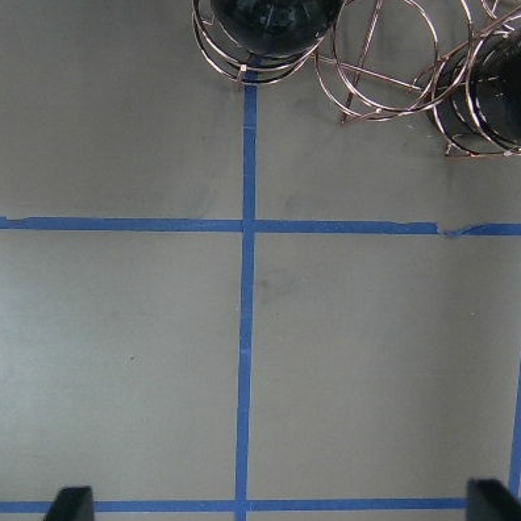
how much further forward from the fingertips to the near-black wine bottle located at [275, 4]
Approximately 15.0 centimeters

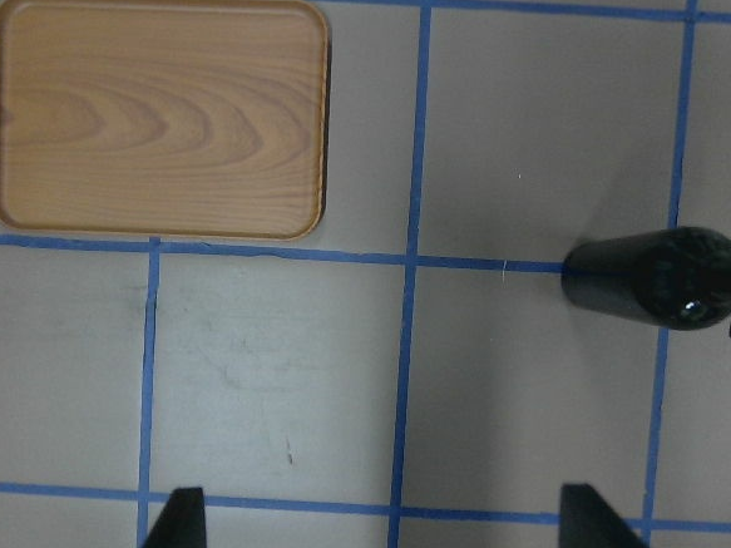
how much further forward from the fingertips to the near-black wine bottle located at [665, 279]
Approximately 22.4 centimeters

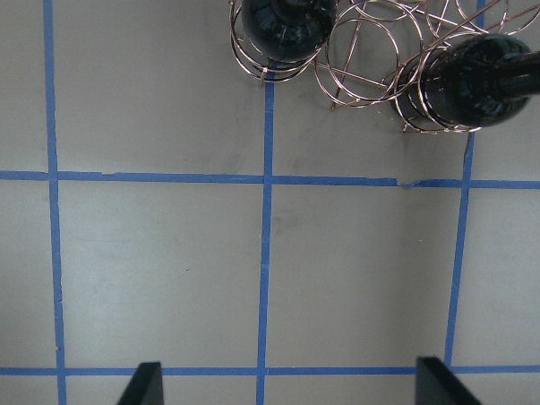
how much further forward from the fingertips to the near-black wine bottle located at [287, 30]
Approximately 14.9 centimeters

